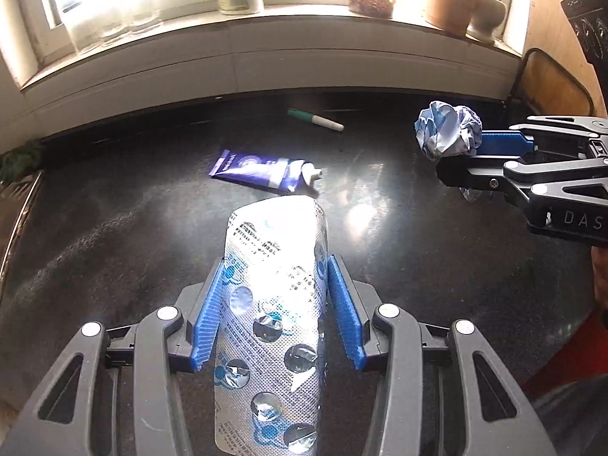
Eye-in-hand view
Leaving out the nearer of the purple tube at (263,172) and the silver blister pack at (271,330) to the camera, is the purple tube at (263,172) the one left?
yes

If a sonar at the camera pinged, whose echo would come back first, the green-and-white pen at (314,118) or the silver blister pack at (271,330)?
the silver blister pack

